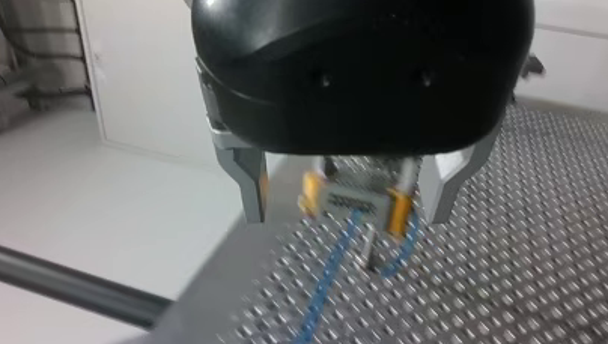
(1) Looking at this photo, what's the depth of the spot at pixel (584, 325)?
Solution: Approx. 0.4 m
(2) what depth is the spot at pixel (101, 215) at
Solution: Approx. 1.5 m
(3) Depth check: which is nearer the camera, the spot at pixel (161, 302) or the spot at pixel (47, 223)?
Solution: The spot at pixel (161, 302)
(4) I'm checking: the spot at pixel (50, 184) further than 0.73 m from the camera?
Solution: Yes
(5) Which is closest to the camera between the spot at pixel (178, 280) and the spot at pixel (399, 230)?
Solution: The spot at pixel (399, 230)
